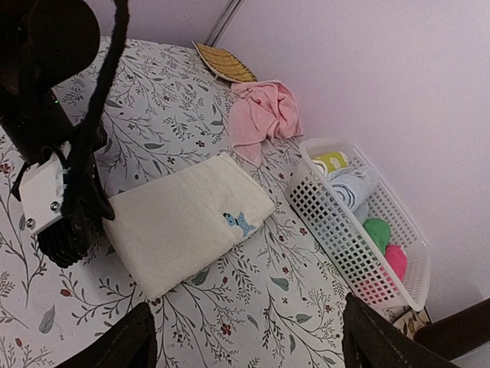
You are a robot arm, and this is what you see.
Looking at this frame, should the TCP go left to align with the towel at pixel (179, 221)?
Yep
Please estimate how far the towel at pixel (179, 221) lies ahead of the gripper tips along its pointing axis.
194 mm
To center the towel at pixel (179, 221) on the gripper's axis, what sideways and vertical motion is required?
Left 81 mm, down 86 mm
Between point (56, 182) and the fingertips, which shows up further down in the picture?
The fingertips
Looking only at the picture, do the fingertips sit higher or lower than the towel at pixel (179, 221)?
Lower
